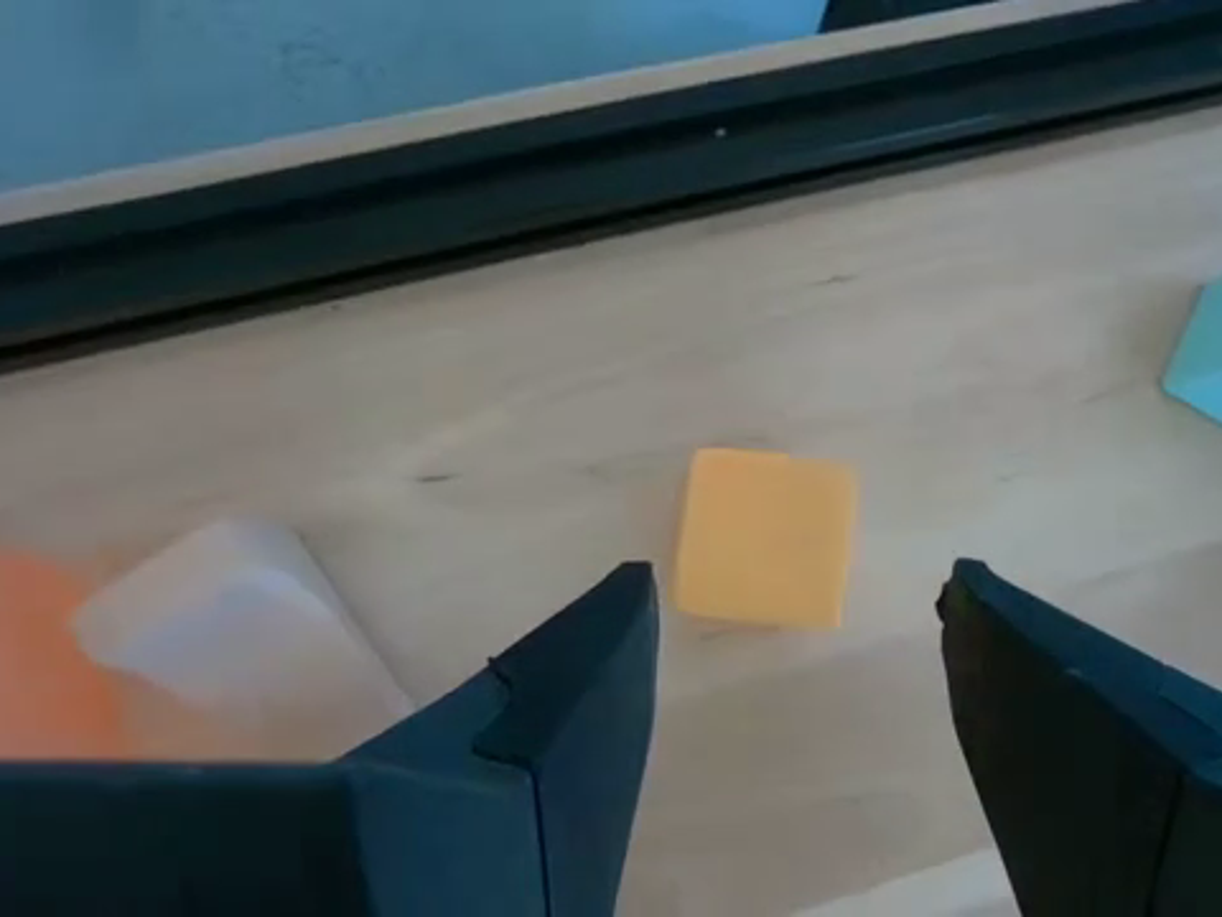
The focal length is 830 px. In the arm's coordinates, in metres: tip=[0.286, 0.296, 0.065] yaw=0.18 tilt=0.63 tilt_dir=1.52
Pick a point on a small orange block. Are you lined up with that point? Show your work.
Small orange block: pixel (762, 533)
Where the gripper would land if lowered straight down: (737, 630)
Gap right in the picture: about 0.004 m
Gap up in the picture: about 0.018 m
Picture right, in the arm's axes = (cos(yaw), sin(yaw)) = (cos(0.18), sin(0.18)) = (0.984, 0.179)
Picture up, in the arm's axes = (-sin(yaw), cos(yaw)) = (-0.179, 0.984)
Move = gap right * picture right + gap up * picture up = 0.004 * (0.984, 0.179) + 0.018 * (-0.179, 0.984) = (0.001, 0.018) m
Target = tip + move = (0.286, 0.296) + (0.001, 0.018) = (0.287, 0.314) m
Distance to move = sqrt(0.001^2 + 0.018^2) = 0.018 m
Lined up (within 0.02 m)? 0.018 < 0.02, so yes
